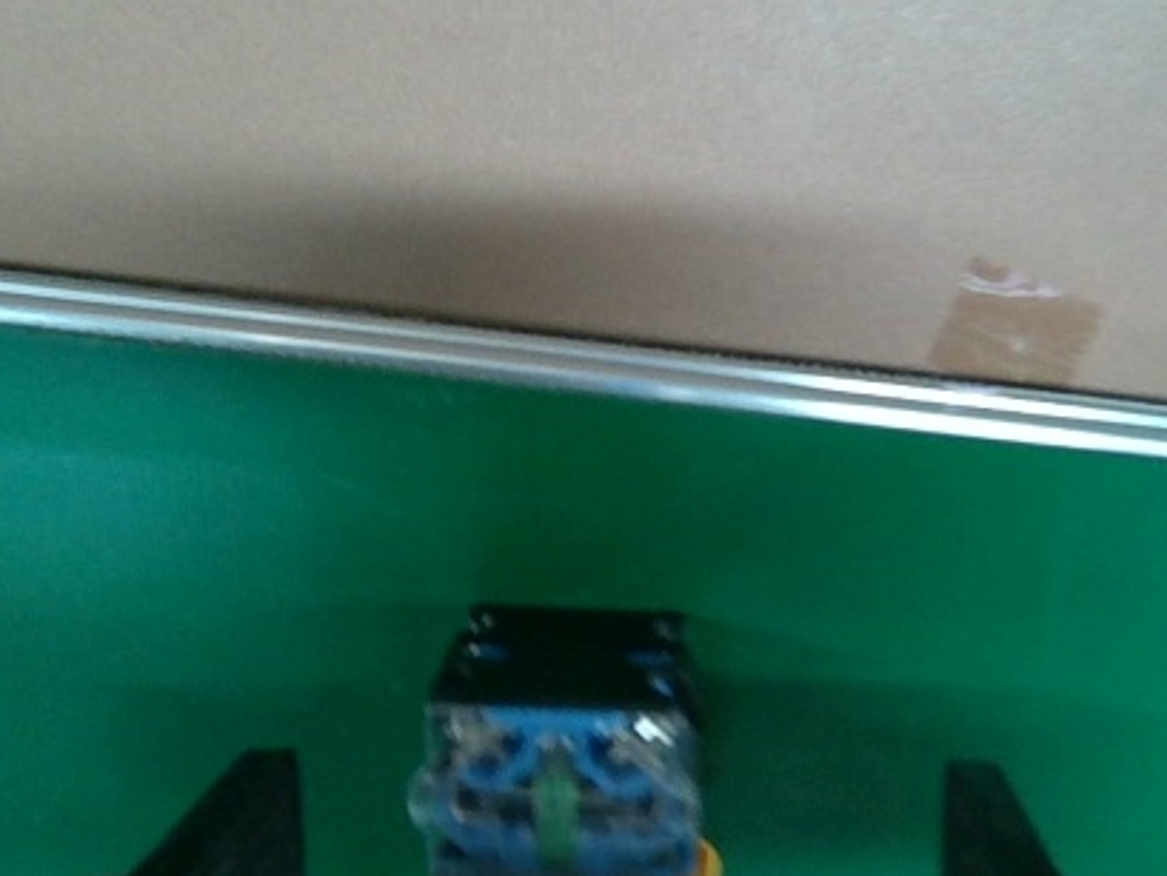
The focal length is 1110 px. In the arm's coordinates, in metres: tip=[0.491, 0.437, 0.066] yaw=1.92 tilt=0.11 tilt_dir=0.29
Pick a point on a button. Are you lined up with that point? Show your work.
Button: pixel (563, 797)
Going straight down, the gripper lands at: (632, 772)
Error right in the picture: about -0.011 m
Error up in the picture: about -0.004 m
Picture right, in the arm's axes = (cos(yaw), sin(yaw)) = (cos(1.92), sin(1.92)) = (-0.342, 0.940)
Picture up, in the arm's axes = (-sin(yaw), cos(yaw)) = (-0.940, -0.342)
Move = error right * picture right + error up * picture up = -0.011 * (-0.342, 0.940) + (-0.004) * (-0.940, -0.342) = (0.008, -0.009) m
Goal = tip + move = (0.491, 0.437) + (0.008, -0.009) = (0.499, 0.428) m
Length of the move = sqrt(0.008^2 + (-0.009)^2) = 0.012 m
Lined up (within 0.02 m)? 0.012 < 0.02, so yes
